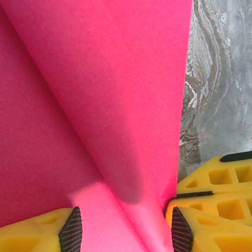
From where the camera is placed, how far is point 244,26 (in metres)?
0.155

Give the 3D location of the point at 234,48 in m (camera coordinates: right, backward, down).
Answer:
(0.064, -0.153, -0.046)

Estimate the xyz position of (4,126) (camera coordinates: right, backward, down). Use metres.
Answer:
(-0.032, -0.067, 0.000)

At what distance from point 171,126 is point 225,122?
0.075 meters

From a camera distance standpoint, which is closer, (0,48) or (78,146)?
(0,48)

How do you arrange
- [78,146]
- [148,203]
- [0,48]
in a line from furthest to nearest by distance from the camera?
[148,203], [78,146], [0,48]

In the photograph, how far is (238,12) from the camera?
0.480ft

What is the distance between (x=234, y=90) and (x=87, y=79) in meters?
0.129

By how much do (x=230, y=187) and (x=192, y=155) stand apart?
1.18 inches

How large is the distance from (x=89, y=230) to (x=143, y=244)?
41 mm

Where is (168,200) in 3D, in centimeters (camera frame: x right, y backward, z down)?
(2.1, -12.8, 3.7)

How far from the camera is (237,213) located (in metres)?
0.117

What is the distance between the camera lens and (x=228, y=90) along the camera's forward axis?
16.3 centimetres

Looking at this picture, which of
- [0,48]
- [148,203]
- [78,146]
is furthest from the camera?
[148,203]

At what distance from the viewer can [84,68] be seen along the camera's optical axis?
2.71 inches

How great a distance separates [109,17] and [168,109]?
0.050 meters

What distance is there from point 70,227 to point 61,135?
0.092 feet

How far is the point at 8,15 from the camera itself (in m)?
0.060

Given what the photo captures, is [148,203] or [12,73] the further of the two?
[148,203]

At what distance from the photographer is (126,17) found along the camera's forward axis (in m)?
0.081

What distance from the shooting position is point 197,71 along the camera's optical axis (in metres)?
0.131

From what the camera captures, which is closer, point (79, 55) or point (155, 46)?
point (79, 55)

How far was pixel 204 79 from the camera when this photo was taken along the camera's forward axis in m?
0.137
